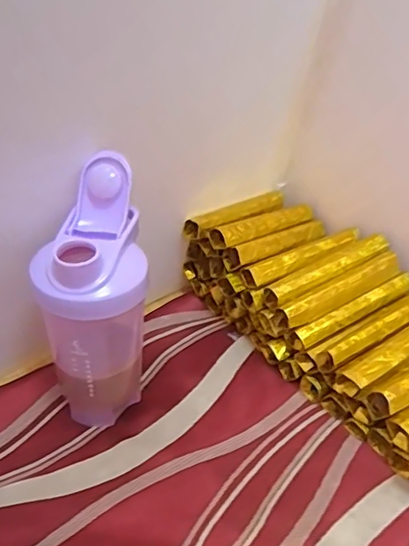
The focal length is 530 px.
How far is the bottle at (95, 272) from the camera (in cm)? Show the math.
Edge pixels: (82, 170), (124, 411)
Physical size ≈ 19.9 cm
Apparent size = √((124 - 82)² + (411 - 170)²) = 245 px
Distance = focal length · physical size / apparent size = 530 · 19.9 / 245 = 43.0 cm
